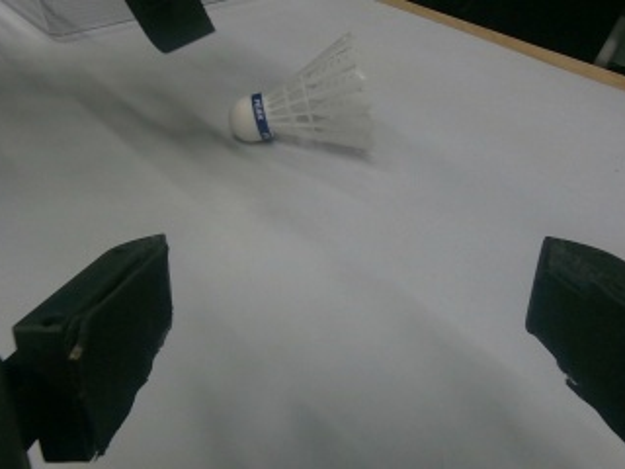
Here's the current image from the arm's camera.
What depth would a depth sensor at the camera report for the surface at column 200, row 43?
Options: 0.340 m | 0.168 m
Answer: 0.340 m
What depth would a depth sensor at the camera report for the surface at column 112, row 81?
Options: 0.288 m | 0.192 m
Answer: 0.288 m
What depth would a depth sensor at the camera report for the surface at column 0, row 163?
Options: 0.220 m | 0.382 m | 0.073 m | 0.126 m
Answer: 0.220 m
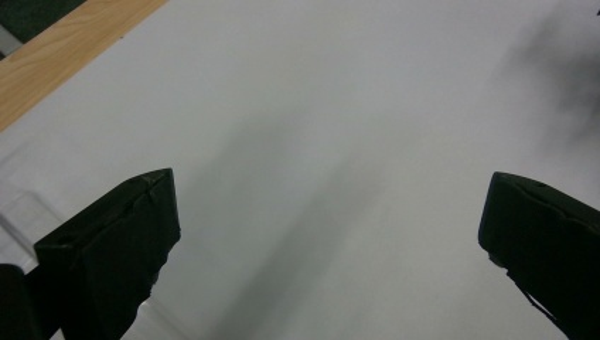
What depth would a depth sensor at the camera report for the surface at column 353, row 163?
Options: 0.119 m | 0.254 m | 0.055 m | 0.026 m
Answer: 0.254 m
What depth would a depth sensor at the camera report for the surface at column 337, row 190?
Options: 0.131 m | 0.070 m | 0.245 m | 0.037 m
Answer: 0.245 m
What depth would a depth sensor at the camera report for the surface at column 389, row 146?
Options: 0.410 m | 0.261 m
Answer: 0.261 m
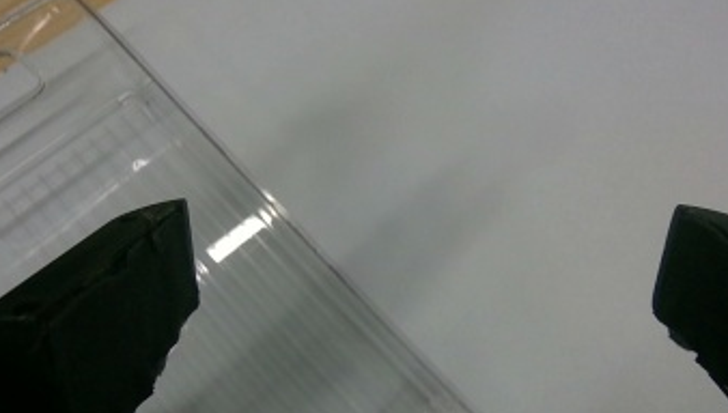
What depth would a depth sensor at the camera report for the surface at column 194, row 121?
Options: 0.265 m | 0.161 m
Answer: 0.265 m
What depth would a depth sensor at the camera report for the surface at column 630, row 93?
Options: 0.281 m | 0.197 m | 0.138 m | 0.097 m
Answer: 0.281 m
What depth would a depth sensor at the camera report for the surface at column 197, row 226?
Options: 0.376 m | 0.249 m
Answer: 0.249 m
